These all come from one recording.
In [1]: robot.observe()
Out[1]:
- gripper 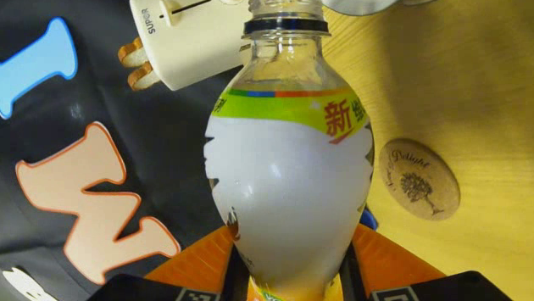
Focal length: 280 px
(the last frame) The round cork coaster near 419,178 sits 242 millimetres from the camera.
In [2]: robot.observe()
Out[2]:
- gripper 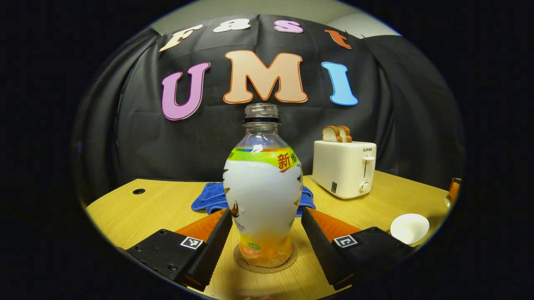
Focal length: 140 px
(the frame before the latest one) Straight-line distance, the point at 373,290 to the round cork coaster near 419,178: 201 millimetres.
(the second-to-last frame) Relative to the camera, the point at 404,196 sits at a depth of 290 millimetres.
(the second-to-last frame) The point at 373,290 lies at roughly 79 millimetres from the camera.
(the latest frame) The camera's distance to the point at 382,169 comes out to 665 millimetres.
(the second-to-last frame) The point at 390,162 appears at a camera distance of 281 millimetres.
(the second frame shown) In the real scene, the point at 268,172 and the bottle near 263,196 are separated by 19 millimetres, point to point.
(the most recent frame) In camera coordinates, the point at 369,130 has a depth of 608 millimetres.
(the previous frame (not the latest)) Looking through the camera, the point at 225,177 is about 89 millimetres away.
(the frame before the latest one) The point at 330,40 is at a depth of 261 millimetres.
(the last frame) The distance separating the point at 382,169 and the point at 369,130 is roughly 344 millimetres.
